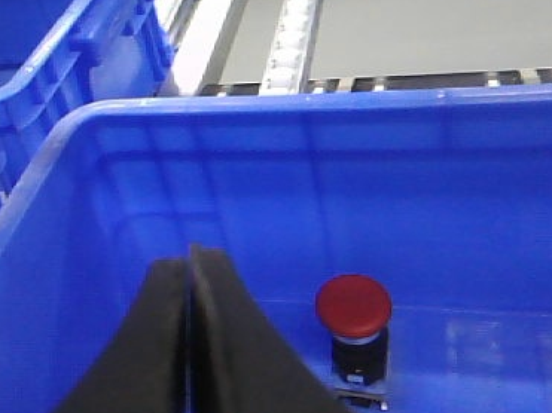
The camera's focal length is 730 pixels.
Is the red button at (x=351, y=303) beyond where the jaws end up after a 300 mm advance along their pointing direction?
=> no
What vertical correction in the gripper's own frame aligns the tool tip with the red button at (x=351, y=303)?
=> 0.16 m down
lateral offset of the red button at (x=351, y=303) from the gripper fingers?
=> 0.09 m right
